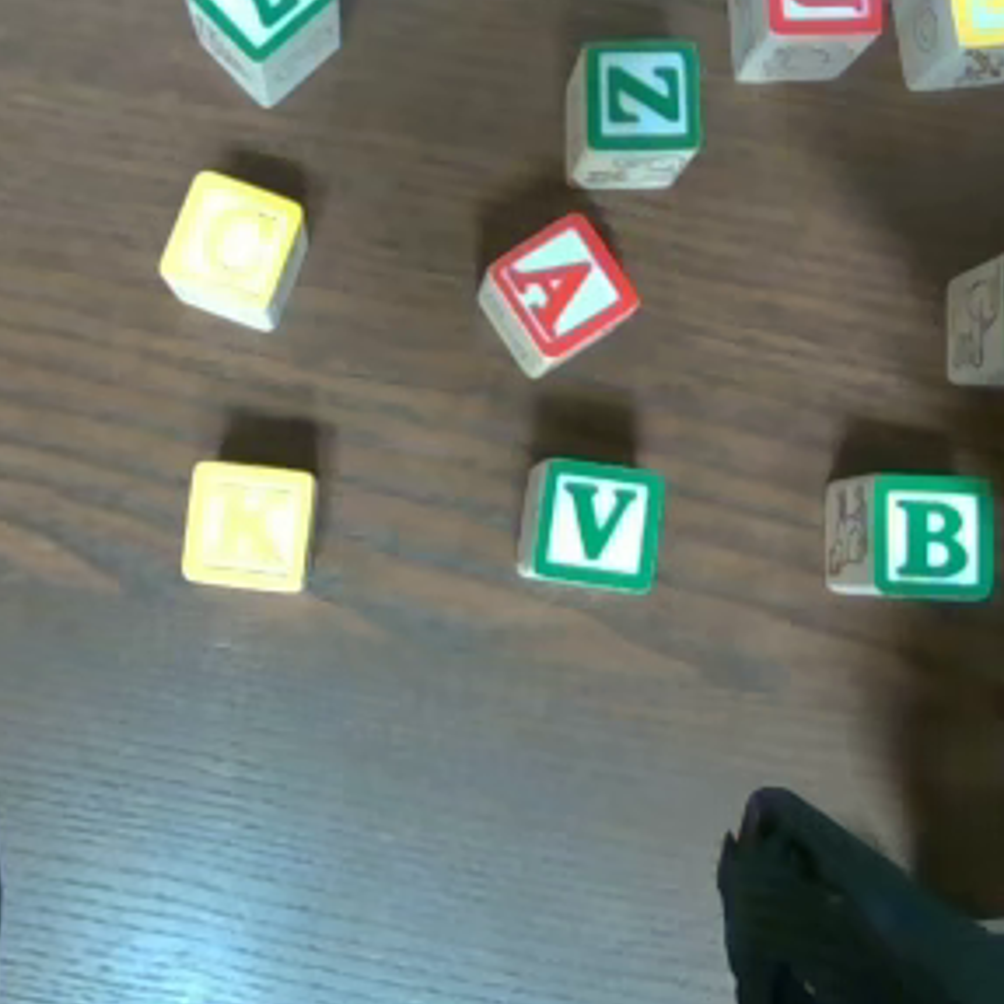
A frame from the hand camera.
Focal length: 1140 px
How wide does the yellow cube at column 246, row 554 measure?
Answer: 0.030 m
Estimate the distance from the camera to the red-lettered cube at column 557, row 285.
Answer: 0.288 m
depth of the yellow cube at column 246, row 554
Answer: 0.283 m
